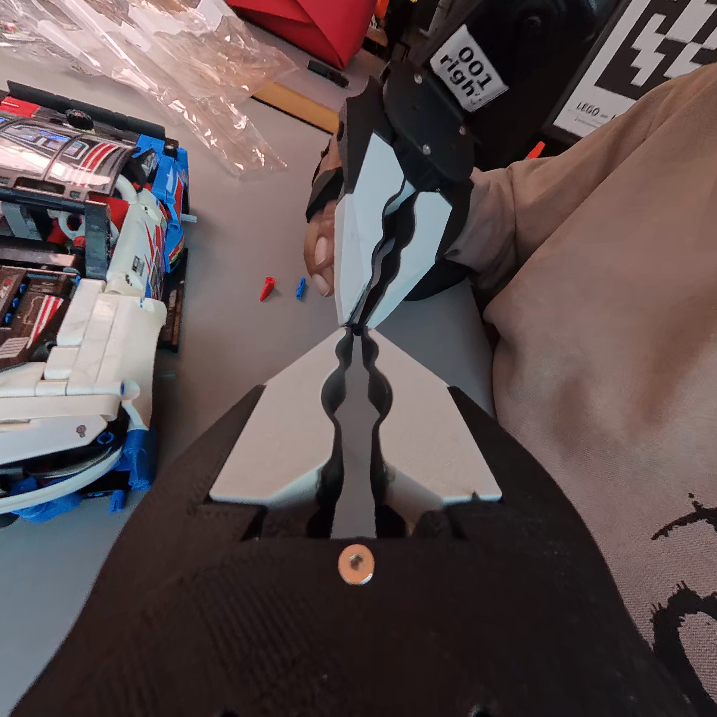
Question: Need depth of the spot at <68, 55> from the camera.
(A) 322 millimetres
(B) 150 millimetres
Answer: A

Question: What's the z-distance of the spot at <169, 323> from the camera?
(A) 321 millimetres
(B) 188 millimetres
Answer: B

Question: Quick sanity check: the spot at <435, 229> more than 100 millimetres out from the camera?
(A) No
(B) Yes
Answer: B

